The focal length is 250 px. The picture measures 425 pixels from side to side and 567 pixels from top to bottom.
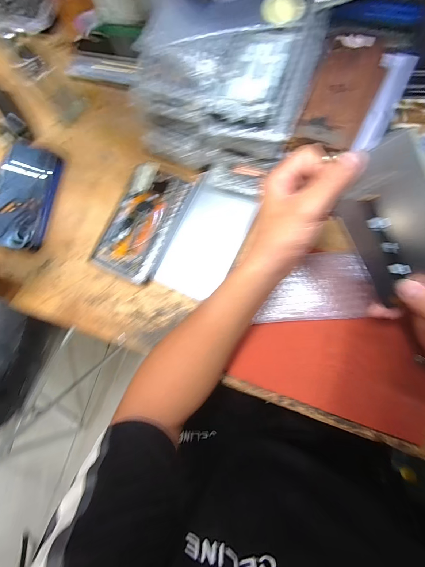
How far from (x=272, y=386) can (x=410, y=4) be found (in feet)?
1.51

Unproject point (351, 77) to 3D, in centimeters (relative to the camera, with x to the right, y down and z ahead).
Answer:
(16.5, -24.4, 30.3)

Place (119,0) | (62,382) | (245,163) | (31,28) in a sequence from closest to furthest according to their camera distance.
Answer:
(245,163) < (119,0) < (31,28) < (62,382)

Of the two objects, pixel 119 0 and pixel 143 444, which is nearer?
pixel 143 444

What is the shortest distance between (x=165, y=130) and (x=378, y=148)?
0.25 meters

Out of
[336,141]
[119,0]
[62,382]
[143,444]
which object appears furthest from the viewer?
[62,382]

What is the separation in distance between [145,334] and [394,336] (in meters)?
0.33

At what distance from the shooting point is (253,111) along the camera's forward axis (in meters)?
0.26

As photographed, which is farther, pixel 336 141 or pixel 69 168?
pixel 69 168

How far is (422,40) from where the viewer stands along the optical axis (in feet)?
0.93

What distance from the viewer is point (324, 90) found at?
0.30 metres

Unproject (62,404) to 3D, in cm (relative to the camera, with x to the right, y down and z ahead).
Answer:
(-57.4, 46.1, 97.2)

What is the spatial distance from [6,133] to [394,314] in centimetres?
64.6

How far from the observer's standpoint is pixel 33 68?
0.36 m

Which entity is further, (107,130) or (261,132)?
(107,130)

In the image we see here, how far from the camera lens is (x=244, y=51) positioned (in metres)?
0.28

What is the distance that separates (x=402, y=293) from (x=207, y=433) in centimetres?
37.1

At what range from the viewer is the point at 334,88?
0.30 meters

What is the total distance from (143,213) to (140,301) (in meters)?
0.13

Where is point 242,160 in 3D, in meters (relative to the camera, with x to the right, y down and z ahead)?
(0.039, -0.160, 0.333)

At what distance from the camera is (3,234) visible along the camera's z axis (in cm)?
40.0

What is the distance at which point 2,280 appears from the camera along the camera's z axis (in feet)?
1.30

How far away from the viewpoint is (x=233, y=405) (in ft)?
1.51
